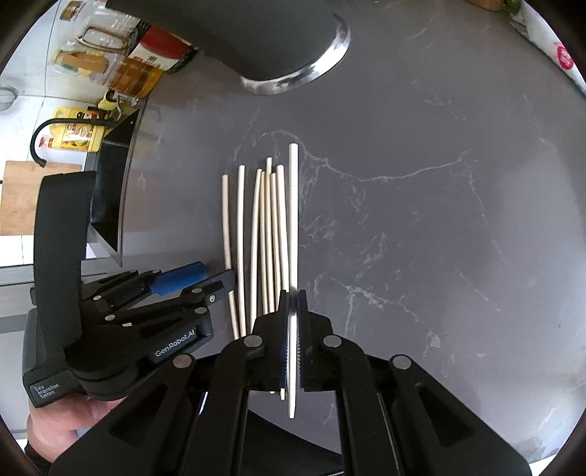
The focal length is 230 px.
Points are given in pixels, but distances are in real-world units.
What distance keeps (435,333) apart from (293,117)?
0.180 meters

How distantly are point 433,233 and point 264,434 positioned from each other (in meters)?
0.243

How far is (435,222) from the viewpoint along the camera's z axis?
0.363ft

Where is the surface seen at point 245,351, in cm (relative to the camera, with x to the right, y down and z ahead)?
(-1.6, 3.8, 7.2)

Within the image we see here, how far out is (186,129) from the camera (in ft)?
0.722

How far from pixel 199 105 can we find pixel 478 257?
296mm

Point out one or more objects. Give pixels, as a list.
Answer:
- single chopstick [293,204]

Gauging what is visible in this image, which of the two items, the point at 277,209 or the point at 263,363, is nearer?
the point at 263,363

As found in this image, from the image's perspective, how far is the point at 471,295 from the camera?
0.099 metres

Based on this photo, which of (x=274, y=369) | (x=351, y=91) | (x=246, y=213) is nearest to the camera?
(x=274, y=369)

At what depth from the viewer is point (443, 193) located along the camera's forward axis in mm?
107

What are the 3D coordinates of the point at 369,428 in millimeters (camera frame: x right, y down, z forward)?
(20, 47, 39)

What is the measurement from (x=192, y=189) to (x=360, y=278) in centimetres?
18.2

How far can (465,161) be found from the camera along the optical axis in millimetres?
97

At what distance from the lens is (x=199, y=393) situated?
0.060 meters

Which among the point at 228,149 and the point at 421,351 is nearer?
the point at 421,351

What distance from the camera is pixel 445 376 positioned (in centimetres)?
10.4

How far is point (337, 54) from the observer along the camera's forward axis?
4.95 inches
